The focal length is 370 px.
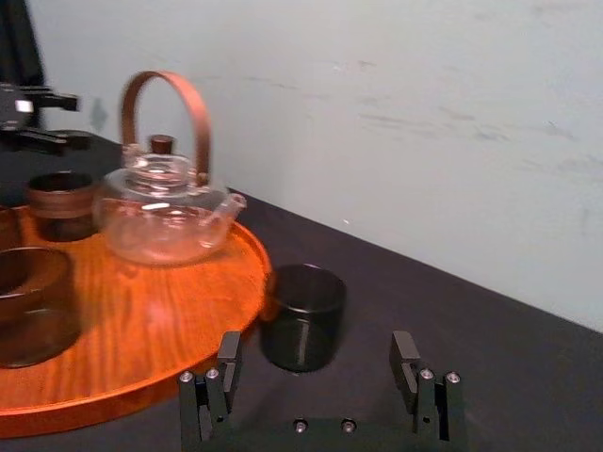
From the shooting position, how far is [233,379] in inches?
6.19

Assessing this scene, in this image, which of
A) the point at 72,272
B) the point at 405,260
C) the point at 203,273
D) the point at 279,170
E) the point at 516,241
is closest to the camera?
the point at 72,272

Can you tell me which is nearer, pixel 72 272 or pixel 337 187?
pixel 72 272

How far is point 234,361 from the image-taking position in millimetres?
162

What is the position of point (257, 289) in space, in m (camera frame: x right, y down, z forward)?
(-0.045, 0.057, 0.364)

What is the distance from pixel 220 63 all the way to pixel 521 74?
420 mm

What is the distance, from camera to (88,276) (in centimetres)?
35.0

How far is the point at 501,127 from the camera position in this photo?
392 millimetres

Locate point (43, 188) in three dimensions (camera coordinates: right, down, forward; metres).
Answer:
(-0.291, -0.048, 0.412)

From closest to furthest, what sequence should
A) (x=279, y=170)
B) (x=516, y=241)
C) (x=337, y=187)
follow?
(x=516, y=241) → (x=337, y=187) → (x=279, y=170)

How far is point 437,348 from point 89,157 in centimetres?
67.6

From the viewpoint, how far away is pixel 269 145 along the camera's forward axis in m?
0.57

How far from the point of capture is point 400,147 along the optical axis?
45.7 cm

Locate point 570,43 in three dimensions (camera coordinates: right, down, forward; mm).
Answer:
(248, -175, 342)

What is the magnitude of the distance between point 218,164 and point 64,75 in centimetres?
51.8

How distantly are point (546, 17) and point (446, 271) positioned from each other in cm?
28.5

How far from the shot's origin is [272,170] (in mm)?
579

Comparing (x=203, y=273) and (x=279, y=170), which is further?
(x=279, y=170)

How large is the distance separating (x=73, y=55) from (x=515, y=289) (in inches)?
37.60

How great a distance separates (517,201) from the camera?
1.321 ft

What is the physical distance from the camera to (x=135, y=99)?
390mm

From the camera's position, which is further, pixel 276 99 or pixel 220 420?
pixel 276 99

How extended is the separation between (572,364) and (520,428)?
0.11 m
